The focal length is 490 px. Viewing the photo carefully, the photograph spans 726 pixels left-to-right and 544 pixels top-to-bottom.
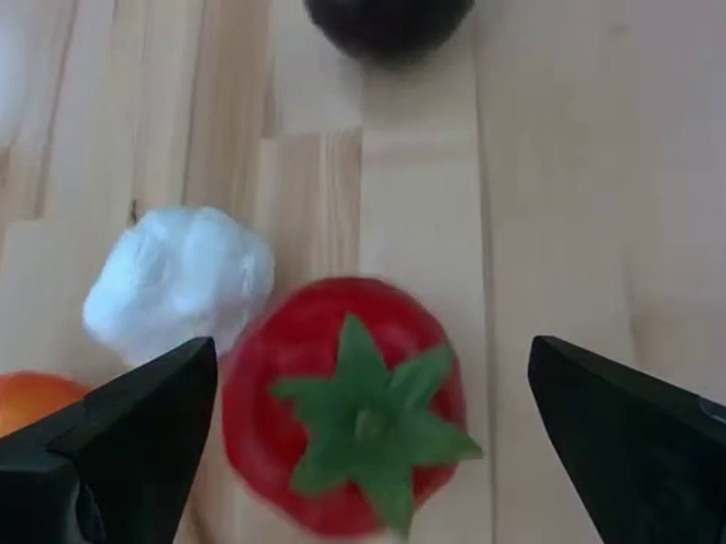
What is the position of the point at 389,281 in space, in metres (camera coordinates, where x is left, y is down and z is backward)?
(-0.009, 0.004, -0.176)

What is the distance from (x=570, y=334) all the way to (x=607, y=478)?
0.265 ft

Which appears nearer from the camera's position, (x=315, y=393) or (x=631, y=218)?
(x=315, y=393)

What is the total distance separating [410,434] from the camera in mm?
107

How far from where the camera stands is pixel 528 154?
0.176 metres

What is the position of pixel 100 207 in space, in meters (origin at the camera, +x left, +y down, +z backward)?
(0.119, -0.029, -0.213)

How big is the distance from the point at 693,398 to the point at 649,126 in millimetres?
121

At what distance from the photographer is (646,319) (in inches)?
6.13

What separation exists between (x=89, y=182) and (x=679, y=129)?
235 millimetres

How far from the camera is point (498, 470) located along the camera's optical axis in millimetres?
155

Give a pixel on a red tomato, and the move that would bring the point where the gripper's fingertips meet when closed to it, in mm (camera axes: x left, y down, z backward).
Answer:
[347, 407], offset (6, 9, 3)

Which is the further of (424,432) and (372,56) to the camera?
(372,56)

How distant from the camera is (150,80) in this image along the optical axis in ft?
0.731

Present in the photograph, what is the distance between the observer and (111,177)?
8.48 inches

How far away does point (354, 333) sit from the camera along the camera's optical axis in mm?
109

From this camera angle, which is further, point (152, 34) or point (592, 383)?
point (152, 34)

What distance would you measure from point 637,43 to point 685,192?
57mm

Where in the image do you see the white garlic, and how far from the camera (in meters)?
[176,284], 0.144 meters

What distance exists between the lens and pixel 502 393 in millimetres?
160
